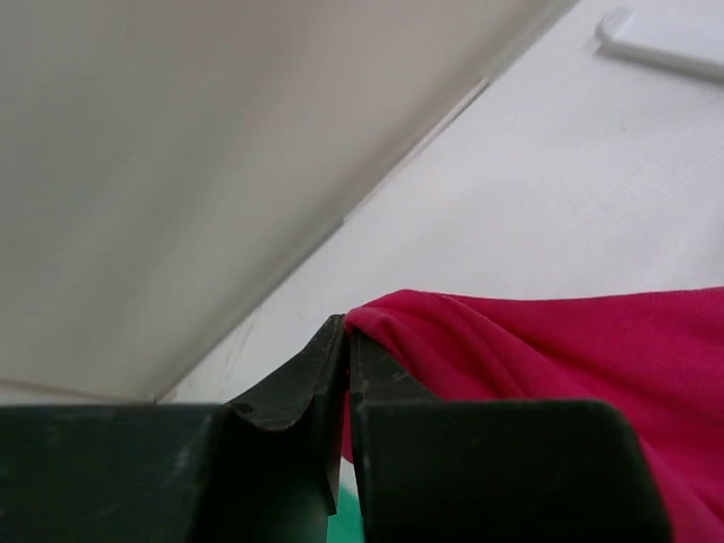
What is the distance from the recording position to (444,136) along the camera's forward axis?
50.2cm

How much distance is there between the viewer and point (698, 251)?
1.024 ft

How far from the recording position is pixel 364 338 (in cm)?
11.9

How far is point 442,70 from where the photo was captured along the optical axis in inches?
19.58

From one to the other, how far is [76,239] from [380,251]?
31.0cm

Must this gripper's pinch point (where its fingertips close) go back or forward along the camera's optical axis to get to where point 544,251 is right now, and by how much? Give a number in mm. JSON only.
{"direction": "forward", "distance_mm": 228}

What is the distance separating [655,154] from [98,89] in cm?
46.2

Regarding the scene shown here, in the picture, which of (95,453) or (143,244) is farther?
(143,244)

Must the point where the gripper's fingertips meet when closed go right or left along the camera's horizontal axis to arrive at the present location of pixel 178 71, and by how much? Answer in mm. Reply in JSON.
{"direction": "left", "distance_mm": 157}

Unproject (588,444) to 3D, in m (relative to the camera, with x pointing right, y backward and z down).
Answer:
(0.016, -0.031, 0.012)

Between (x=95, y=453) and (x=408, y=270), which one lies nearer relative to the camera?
(x=95, y=453)

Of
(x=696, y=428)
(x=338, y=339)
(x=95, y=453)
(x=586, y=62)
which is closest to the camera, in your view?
(x=95, y=453)

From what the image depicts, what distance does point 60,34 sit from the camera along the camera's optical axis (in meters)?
0.332

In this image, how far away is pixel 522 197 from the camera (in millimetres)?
412

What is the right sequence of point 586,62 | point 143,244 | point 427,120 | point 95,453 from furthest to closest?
1. point 427,120
2. point 143,244
3. point 586,62
4. point 95,453

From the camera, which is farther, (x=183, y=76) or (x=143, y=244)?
(x=143, y=244)

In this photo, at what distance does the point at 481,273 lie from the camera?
0.405 m

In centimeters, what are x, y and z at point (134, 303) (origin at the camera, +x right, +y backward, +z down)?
(-27.2, -51.8, 3.0)

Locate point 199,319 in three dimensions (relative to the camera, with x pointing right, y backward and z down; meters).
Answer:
(-0.217, -0.579, 0.055)

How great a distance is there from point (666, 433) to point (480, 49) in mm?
429

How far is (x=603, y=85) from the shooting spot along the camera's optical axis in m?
0.409

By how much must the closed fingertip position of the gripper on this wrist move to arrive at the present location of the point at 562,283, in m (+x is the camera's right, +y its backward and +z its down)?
(0.166, -0.209, -0.012)

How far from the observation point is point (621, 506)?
0.029 metres

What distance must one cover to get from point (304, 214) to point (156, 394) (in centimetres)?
34.4

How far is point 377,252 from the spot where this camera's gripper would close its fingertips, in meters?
0.341

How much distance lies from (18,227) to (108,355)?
0.204m

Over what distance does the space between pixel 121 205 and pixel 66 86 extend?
0.382 feet
